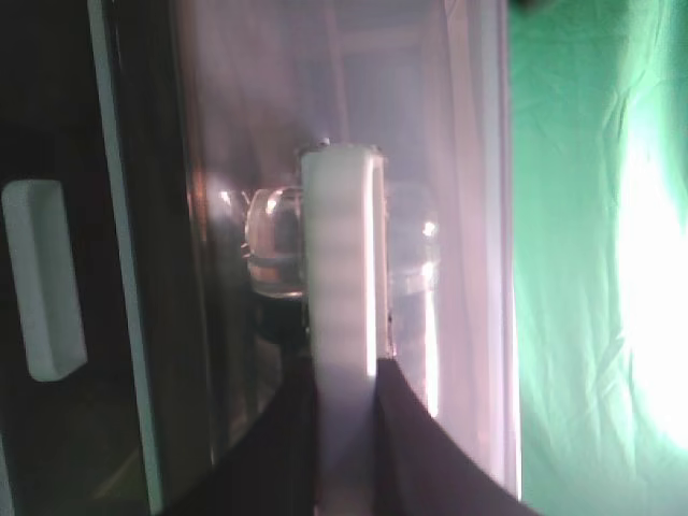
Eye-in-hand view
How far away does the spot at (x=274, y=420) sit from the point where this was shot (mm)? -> 87 mm.
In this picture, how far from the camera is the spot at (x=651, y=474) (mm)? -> 507 mm or so.
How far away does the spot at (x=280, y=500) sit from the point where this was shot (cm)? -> The camera is 6.6 cm from the spot at (x=280, y=500).
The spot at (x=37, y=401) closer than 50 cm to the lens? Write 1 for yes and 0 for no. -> 1
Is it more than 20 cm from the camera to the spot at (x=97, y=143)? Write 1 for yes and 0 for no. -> 1
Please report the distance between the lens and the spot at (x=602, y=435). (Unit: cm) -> Roughly 50.8 cm from the viewpoint.
